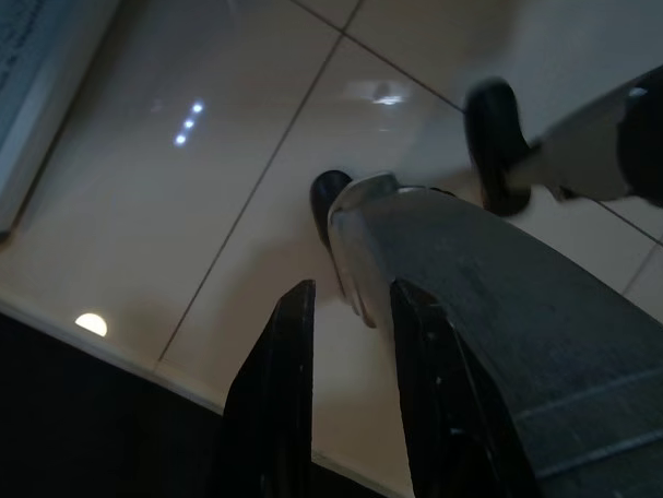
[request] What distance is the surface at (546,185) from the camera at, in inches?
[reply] 17.8 inches.
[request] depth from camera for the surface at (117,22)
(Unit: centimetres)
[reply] 52.5 centimetres.
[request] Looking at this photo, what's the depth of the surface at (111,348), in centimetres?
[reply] 62.2 centimetres.
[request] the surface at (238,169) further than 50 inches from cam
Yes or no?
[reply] No.
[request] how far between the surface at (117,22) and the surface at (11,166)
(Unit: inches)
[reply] 8.3 inches.
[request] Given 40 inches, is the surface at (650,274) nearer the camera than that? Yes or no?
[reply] Yes.
